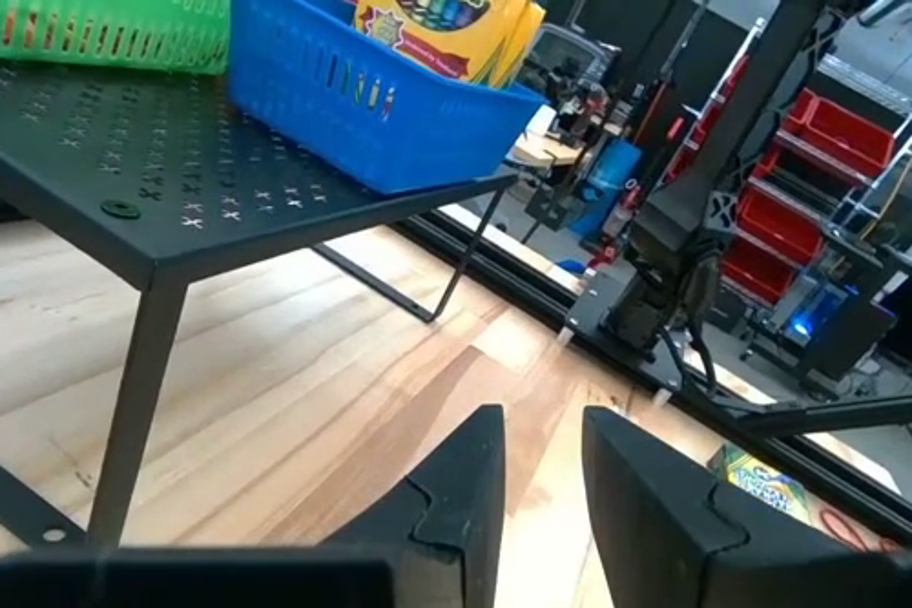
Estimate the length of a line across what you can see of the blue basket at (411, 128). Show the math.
Real size ≈ 14.8 cm
Edges: (232, 35), (499, 162)
Size in the image = √((499 − 232)² + (162 − 35)²) = 296 px
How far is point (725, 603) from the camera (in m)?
0.05
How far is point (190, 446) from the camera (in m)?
0.28
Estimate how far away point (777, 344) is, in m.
3.63
